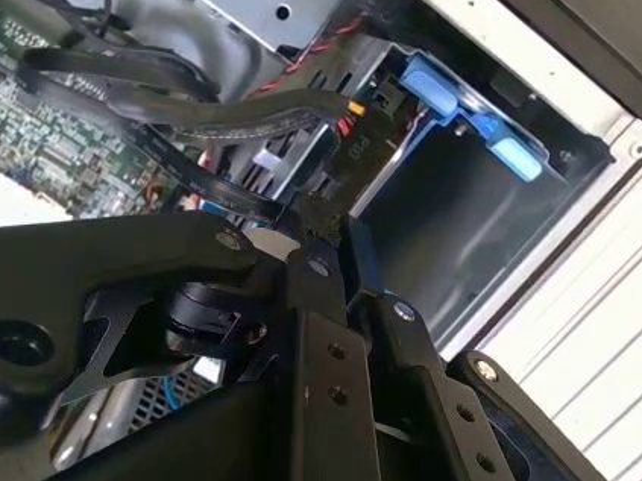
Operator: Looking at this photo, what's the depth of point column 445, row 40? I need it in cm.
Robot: 17.1 cm
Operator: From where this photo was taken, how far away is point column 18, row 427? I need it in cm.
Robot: 6.7 cm
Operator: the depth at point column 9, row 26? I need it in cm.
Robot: 27.8 cm
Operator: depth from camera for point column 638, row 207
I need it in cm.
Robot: 35.9 cm
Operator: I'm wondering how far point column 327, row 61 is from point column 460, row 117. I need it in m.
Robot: 0.057 m
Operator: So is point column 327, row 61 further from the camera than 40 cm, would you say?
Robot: nope
